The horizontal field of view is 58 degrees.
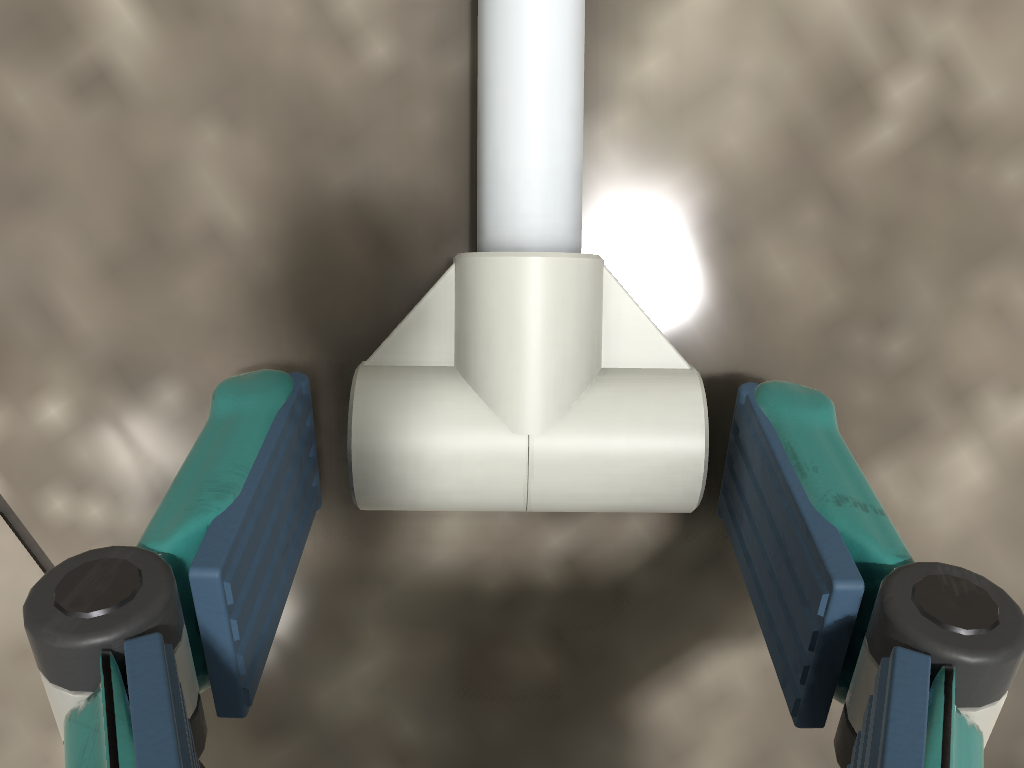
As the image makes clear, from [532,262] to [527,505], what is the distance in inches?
1.43

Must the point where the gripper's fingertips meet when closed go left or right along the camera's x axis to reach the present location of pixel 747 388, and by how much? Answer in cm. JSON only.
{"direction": "right", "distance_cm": 3.3}

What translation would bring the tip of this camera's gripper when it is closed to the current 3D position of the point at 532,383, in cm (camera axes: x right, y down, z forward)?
(0.1, -1.5, -0.4)

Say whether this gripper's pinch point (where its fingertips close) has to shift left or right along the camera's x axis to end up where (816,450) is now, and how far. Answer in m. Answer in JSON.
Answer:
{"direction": "right", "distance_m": 0.039}

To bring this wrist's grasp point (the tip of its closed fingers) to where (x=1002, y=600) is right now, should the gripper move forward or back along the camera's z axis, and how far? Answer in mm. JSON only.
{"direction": "back", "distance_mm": 37}

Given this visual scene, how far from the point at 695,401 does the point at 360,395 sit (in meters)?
0.05

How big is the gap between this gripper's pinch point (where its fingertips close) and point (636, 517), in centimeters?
3.0

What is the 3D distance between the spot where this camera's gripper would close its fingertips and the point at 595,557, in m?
0.03

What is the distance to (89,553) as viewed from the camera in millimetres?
101

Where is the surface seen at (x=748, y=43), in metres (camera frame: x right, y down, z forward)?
(0.038, -0.055, 0.150)

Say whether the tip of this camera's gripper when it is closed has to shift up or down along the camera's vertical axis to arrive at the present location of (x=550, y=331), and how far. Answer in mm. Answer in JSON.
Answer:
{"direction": "up", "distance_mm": 22}

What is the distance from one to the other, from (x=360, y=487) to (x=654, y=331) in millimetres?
49

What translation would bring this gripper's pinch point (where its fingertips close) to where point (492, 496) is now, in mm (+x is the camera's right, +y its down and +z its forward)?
(-4, 2, 1)

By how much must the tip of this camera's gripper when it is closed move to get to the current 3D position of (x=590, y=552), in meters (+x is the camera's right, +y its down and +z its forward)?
(0.012, 0.014, 0.022)

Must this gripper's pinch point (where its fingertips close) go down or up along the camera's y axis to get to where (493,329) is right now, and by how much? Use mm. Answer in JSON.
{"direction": "up", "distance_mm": 22}

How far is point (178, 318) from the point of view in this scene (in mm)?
153

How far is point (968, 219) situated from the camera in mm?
153

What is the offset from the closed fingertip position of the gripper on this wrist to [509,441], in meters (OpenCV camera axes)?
(-0.002, -0.006, -0.003)

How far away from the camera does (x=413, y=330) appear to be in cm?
14.0

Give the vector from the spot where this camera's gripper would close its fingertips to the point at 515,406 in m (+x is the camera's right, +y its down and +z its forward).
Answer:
(-0.001, -0.011, -0.003)
